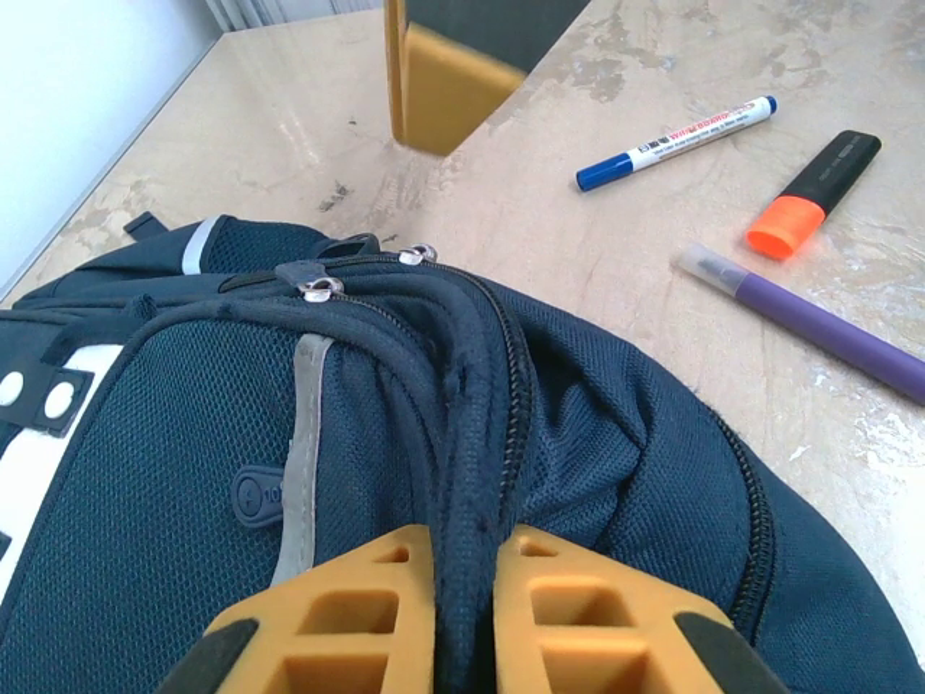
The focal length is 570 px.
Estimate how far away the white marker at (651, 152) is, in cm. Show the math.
Physical size ≈ 13.6 cm
Endpoints: (577, 183), (775, 102)
Size in pixels = √((775 - 577)² + (183 - 102)²) = 214 px
Depth = focal length · physical size / size in pixels = 570 · 13.6 / 214 = 36.2 cm
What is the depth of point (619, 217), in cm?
34.2
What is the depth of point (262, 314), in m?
0.143
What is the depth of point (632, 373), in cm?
13.4
